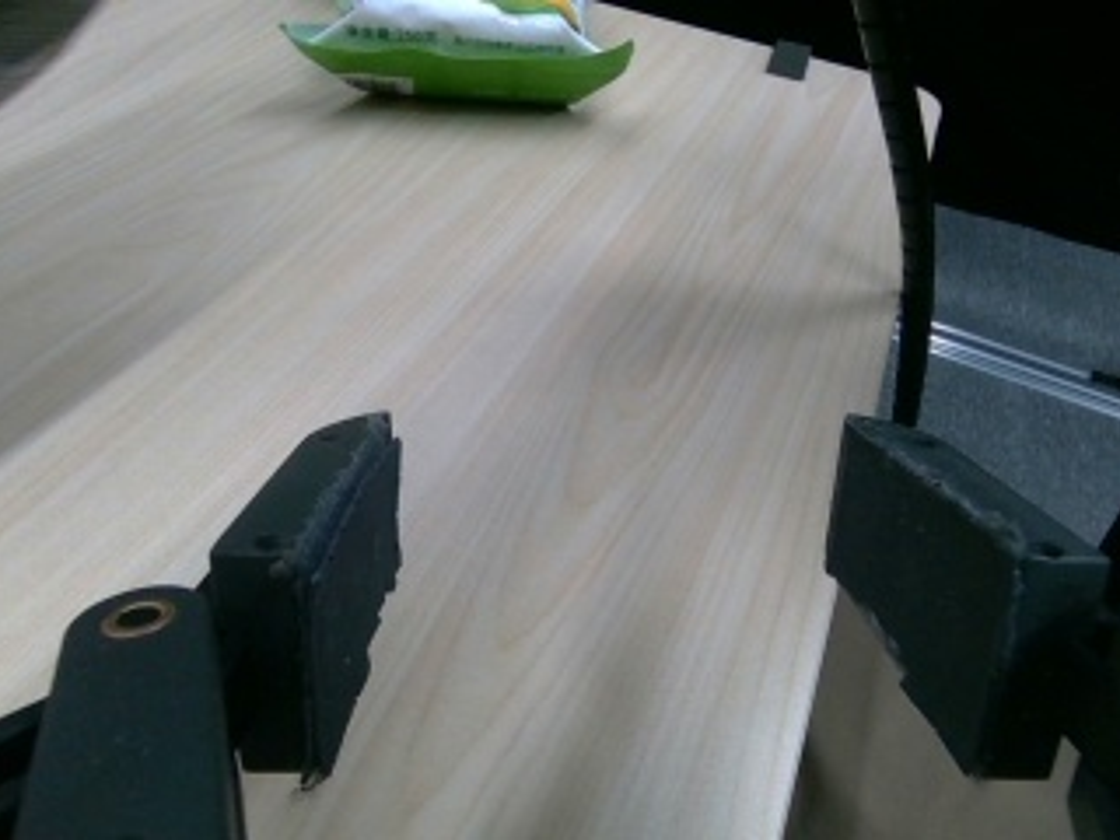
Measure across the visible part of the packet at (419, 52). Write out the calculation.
Physical span ≈ 14.1 cm
Endpoints: (302, 52), (631, 52)
Span in pixels = 631 - 302 = 329 px
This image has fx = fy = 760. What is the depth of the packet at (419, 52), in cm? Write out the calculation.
Depth = focal length * physical span / span in pixels = 760 * 14.1 / 329 = 32.6 cm
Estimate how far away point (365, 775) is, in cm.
15.2
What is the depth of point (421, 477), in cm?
20.4
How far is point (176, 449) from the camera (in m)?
0.204
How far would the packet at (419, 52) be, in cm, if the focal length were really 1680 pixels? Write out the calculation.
Depth = focal length * physical span / span in pixels = 1680 * 14.1 / 329 = 72.0 cm
